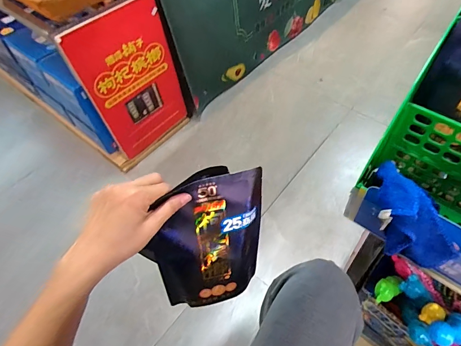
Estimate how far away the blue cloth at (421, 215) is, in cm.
35.4
